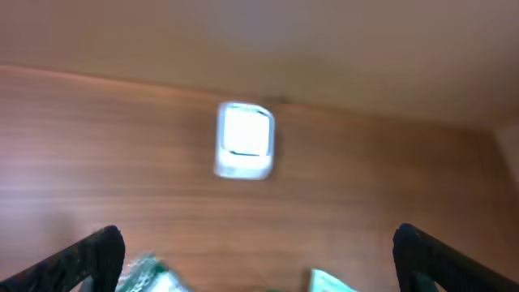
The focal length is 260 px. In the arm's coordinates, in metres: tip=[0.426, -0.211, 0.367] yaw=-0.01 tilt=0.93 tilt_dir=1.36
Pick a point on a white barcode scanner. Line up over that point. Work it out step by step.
White barcode scanner: pixel (246, 139)
Going straight down, the gripper lands at: (198, 264)
Error right in the picture ≈ 0.057 m
Error up in the picture ≈ 0.201 m
Picture right, in the arm's axes = (cos(yaw), sin(yaw)) = (cos(-0.01), sin(-0.01)) = (1.000, -0.010)
Picture up, in the arm's axes = (-sin(yaw), cos(yaw)) = (0.010, 1.000)
Move = error right * picture right + error up * picture up = 0.057 * (1.000, -0.010) + 0.201 * (0.010, 1.000) = (0.059, 0.200) m
Target = tip + move = (0.426, -0.211) + (0.059, 0.200) = (0.485, -0.011) m
Length of the move = sqrt(0.059^2 + 0.200^2) = 0.209 m
Lined up to begin with (within 0.02 m)? 0.209 >= 0.02, so no
